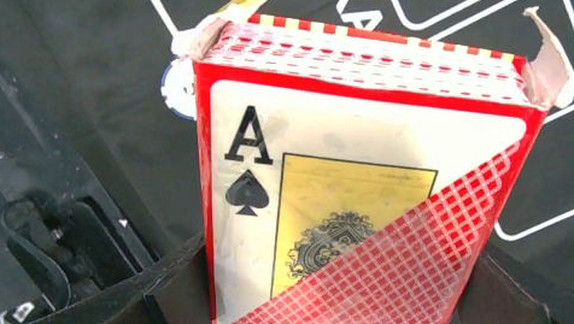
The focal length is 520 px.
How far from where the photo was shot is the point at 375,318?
132 mm

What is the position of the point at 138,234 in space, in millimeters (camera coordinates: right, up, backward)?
(-101, -50, -373)

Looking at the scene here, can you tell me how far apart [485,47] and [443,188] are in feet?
0.785

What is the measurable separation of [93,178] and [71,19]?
0.336ft

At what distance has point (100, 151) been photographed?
14.00 inches

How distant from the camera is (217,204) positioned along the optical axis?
0.112 m

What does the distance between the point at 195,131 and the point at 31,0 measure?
12.1 cm

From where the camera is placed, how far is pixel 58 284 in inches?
15.14

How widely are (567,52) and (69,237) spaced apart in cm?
35.1

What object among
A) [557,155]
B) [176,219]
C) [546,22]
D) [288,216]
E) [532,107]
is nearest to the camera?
[532,107]

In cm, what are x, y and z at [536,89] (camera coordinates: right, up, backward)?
(4.7, 1.4, -9.4)

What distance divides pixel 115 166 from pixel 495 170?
0.300m

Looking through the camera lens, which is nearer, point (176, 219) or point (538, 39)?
point (538, 39)

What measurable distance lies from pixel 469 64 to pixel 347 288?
0.196 ft

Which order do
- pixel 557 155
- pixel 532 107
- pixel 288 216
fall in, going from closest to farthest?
pixel 532 107 → pixel 288 216 → pixel 557 155

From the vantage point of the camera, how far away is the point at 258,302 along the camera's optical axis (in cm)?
13.1

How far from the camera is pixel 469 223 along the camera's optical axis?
0.357 feet

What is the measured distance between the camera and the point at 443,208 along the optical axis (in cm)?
10.7

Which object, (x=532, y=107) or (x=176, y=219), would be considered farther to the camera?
(x=176, y=219)

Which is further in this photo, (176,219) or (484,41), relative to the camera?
(176,219)

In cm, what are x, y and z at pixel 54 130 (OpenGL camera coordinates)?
(-14.9, 2.0, -35.7)

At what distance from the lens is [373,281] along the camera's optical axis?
0.403 ft

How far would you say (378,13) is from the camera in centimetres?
31.0
